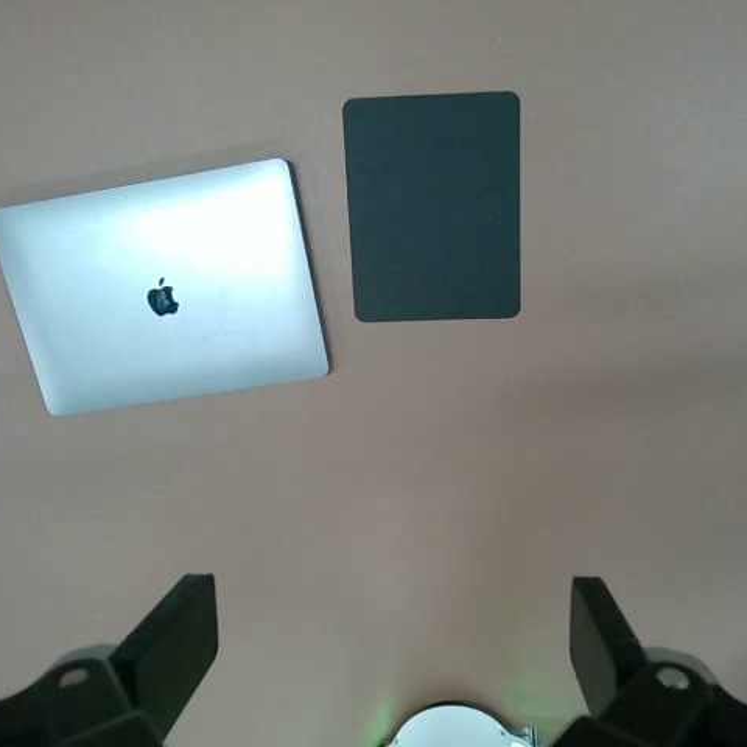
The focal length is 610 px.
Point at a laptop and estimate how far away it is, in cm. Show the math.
Pixel: (165, 288)
Opposite edges: (19, 318), (307, 266)
Apparent span = √((307 - 19)² + (318 - 266)²) = 293 px
Real span ≈ 30.3 cm
Depth = focal length · real span / apparent span = 610 · 30.3 / 293 = 63.1 cm
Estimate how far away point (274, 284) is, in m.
0.589
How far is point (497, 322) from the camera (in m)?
0.602
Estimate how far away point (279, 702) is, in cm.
71.6
